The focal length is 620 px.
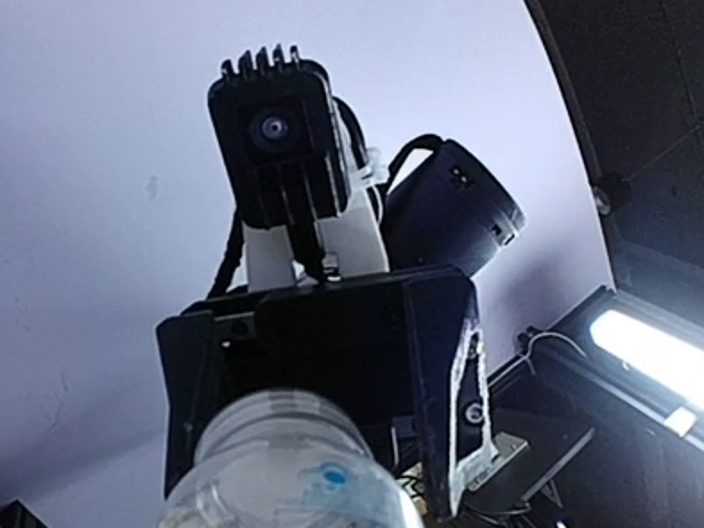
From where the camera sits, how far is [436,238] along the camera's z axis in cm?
26.9

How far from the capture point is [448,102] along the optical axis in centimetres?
77.3

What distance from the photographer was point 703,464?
23.56 inches

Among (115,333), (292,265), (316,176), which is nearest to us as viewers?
(316,176)

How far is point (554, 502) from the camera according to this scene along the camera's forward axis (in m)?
5.384

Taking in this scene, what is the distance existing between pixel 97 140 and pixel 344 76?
0.970ft

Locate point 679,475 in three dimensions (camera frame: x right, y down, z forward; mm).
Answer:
(2317, 1389, 3695)

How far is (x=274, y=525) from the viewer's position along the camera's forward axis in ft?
0.267

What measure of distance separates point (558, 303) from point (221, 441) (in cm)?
89.3

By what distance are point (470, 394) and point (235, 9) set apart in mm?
584

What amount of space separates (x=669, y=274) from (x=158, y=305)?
2888 millimetres

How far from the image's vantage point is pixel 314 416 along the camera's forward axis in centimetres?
12.5

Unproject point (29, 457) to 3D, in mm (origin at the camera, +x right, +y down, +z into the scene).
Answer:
(-408, 242, 678)

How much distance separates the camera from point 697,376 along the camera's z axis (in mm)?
638

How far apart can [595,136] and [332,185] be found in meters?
2.888

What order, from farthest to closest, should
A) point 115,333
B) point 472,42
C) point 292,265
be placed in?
1. point 472,42
2. point 115,333
3. point 292,265

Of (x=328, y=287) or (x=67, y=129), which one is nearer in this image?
(x=328, y=287)

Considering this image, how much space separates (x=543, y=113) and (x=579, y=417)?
0.429 meters

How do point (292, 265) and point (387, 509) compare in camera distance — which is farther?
point (292, 265)

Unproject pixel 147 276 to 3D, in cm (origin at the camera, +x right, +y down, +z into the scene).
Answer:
(-23.7, 1.3, 68.8)

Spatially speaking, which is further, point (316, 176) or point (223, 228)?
point (223, 228)

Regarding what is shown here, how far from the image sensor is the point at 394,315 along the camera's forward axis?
7.76 inches

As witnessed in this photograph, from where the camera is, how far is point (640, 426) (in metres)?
0.696
